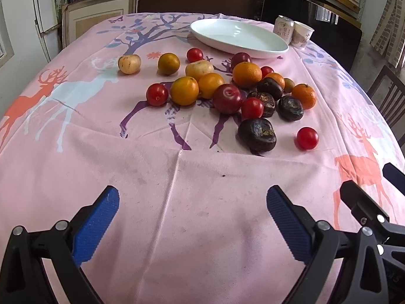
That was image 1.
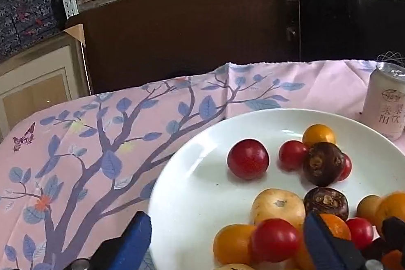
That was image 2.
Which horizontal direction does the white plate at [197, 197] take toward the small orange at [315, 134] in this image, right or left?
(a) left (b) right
(b) right
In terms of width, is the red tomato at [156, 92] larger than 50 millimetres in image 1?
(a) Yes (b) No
(b) No
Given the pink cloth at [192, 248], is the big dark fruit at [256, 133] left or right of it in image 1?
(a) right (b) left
(a) right
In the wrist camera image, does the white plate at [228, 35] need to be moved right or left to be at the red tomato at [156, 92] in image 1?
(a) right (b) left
(b) left
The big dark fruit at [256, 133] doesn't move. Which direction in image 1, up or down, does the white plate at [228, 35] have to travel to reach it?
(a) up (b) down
(b) down
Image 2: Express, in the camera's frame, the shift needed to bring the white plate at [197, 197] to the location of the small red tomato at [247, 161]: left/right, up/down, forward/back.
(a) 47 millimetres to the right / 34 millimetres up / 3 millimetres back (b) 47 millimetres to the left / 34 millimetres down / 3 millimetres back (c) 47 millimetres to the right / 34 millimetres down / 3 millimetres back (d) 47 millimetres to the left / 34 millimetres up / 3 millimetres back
(a) 47 millimetres to the right / 34 millimetres up / 3 millimetres back
